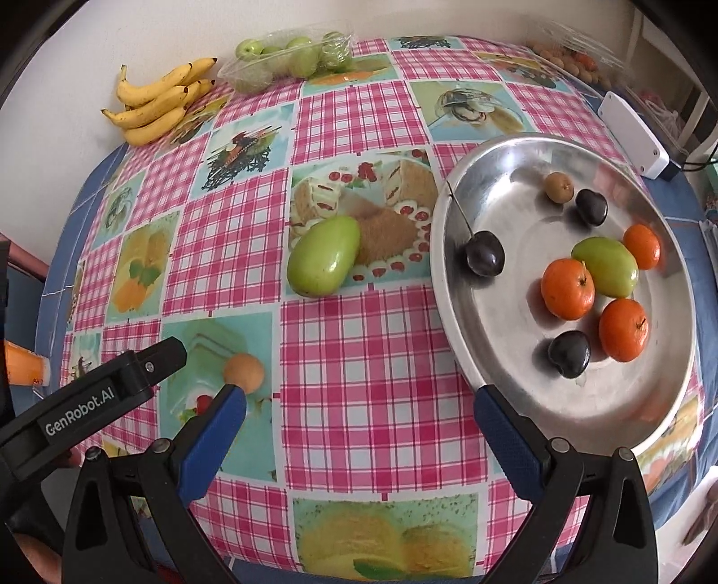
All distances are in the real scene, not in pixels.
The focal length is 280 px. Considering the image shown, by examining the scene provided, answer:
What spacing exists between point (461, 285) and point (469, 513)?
0.453ft

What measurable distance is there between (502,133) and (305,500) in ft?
1.084

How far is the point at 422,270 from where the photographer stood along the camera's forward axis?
6.65 inches

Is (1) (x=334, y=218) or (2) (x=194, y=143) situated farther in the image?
(2) (x=194, y=143)

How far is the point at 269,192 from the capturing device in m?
0.210

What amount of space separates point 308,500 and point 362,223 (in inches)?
7.39

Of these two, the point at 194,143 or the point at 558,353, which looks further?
the point at 194,143

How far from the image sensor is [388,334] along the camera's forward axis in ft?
0.532

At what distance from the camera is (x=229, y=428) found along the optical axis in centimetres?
8.9

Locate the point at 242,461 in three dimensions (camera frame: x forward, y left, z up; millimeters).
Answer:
(154, 78, -103)

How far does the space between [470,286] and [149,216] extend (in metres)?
0.343

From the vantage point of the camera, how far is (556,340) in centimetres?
12.8

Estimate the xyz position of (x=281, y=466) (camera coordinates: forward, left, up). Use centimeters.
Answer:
(14.9, 4.8, -9.9)

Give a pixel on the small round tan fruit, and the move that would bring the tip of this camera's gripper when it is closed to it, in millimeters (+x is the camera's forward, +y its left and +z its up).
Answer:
(243, 367), offset (25, 70, 1)

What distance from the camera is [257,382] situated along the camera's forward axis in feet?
0.512

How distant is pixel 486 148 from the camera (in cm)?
14.9

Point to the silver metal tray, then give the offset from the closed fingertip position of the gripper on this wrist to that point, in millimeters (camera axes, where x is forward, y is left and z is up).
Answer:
(453, 324), offset (-5, -44, 29)

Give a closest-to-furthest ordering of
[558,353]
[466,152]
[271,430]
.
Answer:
[558,353] → [271,430] → [466,152]

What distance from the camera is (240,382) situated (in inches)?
5.96
